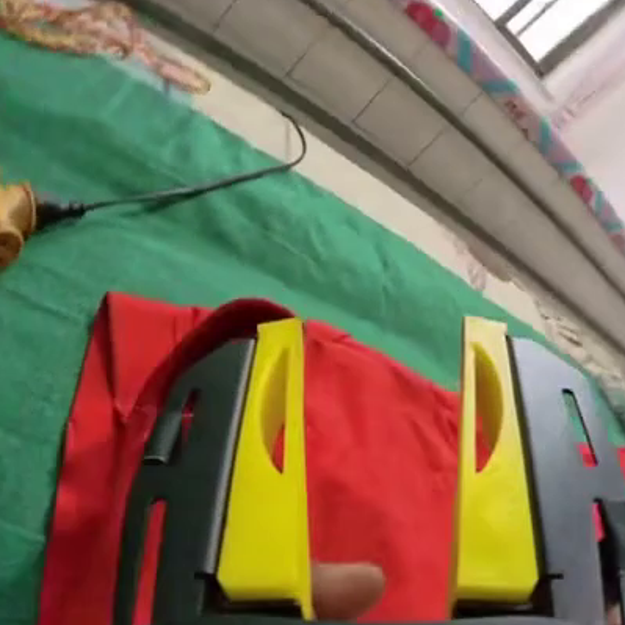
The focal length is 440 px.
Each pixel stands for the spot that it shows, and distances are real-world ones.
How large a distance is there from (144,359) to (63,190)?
0.165 meters

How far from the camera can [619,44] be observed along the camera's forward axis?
8.010 ft

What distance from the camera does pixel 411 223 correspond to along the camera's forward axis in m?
0.720

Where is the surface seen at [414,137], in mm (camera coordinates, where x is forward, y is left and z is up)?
(1122, -263, 478)

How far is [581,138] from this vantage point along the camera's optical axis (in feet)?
9.935

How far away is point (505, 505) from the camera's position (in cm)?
6.8

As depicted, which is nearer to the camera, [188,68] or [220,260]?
[220,260]

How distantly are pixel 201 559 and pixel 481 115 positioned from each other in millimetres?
1243

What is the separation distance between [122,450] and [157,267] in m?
0.154

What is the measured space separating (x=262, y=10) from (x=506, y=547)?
1.105 meters

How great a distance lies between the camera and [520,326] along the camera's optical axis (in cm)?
72.4

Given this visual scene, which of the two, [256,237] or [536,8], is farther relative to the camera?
[536,8]

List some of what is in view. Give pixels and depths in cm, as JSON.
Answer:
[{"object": "red short sleeve shirt", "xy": [367, 466], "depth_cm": 29.1}]

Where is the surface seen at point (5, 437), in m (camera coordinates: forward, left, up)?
(0.184, 0.151, -0.057)

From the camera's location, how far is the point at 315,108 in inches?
41.13

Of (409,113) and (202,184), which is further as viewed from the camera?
(409,113)

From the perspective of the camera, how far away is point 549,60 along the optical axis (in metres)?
2.836

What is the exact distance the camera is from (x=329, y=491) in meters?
0.259
